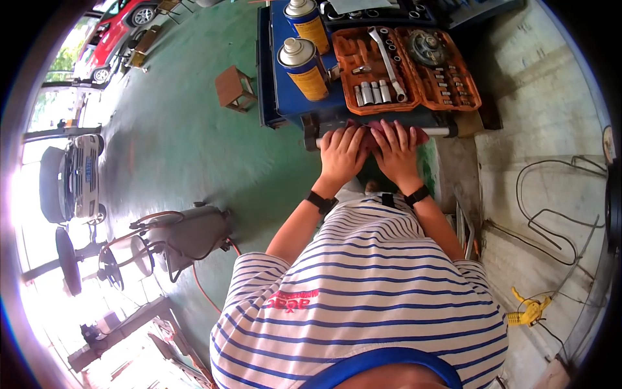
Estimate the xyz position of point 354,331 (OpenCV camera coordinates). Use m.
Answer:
(0.033, 0.111, 0.153)

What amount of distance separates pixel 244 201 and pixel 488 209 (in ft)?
5.240

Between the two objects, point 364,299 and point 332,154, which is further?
point 332,154

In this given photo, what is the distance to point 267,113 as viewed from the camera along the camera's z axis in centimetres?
54.9

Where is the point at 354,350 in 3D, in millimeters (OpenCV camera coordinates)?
(32, 122, 138)

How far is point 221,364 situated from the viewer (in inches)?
5.40

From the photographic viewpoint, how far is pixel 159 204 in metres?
1.784

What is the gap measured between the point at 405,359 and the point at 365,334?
0.147ft

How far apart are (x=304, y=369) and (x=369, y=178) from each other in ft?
3.936

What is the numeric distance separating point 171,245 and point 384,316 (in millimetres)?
1104

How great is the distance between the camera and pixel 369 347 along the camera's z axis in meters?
0.138

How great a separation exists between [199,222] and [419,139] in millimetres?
1293

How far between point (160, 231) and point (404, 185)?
1.127 metres

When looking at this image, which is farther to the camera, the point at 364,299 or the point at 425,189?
the point at 425,189

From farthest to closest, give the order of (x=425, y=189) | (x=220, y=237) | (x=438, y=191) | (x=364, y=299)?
(x=220, y=237) → (x=438, y=191) → (x=425, y=189) → (x=364, y=299)

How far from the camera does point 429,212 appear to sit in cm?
37.3

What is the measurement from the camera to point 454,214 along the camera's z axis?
1.951 feet

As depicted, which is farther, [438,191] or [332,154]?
[438,191]

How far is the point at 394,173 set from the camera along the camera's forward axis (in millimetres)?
421

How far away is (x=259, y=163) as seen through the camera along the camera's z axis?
55.49 inches

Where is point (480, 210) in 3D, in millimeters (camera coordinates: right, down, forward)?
(639, 9, 591)

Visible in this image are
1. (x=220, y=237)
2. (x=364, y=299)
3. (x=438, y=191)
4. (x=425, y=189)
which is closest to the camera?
(x=364, y=299)

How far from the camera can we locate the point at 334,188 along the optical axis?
43.1 cm
